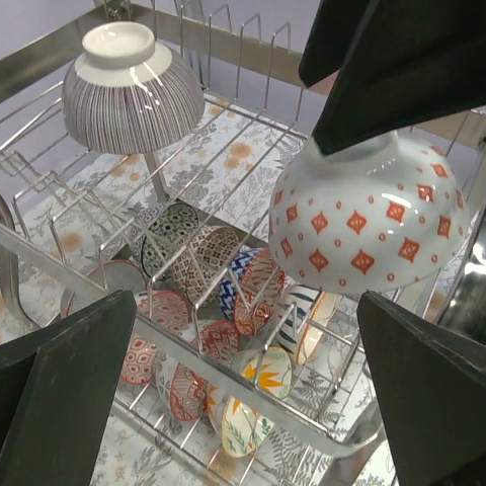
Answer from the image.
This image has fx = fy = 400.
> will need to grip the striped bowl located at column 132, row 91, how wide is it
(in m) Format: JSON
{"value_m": 0.101}
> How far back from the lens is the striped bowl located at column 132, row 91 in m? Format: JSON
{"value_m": 0.273}
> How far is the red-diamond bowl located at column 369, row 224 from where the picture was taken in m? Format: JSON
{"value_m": 0.188}
